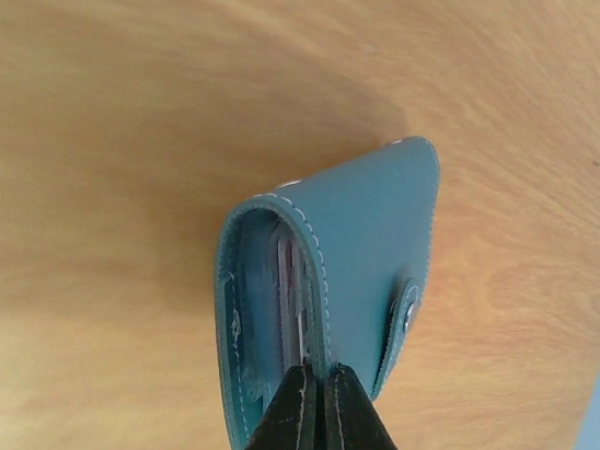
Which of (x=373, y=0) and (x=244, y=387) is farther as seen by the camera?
(x=373, y=0)

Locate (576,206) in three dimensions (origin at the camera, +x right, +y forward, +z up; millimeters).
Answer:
(183, 276, 12)

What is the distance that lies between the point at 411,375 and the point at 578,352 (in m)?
0.199

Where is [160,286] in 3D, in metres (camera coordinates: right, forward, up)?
(-0.042, 0.132, -0.019)

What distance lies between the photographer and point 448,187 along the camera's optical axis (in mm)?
200

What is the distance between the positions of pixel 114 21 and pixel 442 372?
21.1cm

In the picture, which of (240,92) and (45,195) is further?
(240,92)

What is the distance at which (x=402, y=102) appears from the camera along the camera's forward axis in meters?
0.175

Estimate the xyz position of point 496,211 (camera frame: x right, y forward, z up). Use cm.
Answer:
(10.5, 22.5, 0.7)

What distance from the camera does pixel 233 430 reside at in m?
0.105

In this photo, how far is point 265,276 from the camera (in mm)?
103

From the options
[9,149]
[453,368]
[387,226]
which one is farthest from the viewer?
[453,368]

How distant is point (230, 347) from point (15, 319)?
0.188ft

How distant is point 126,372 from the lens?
0.131 m

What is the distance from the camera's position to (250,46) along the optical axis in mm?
136

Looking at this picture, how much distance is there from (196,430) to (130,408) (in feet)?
0.085

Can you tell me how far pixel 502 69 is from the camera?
0.683ft

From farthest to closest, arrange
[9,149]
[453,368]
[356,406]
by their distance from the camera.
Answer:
1. [453,368]
2. [9,149]
3. [356,406]

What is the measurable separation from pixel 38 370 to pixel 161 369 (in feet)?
0.111

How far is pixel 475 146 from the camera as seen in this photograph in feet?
0.678

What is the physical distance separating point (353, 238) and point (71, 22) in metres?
0.088

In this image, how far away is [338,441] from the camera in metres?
0.063

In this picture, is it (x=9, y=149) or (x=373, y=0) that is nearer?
(x=9, y=149)
